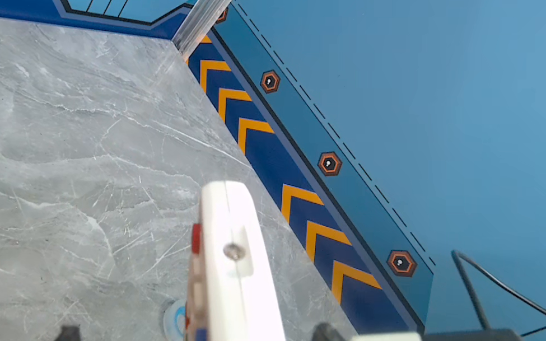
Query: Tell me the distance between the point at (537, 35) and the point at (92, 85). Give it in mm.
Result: 649
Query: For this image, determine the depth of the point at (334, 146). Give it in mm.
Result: 750
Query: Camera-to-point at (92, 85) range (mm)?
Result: 549
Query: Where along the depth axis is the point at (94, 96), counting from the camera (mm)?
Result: 540
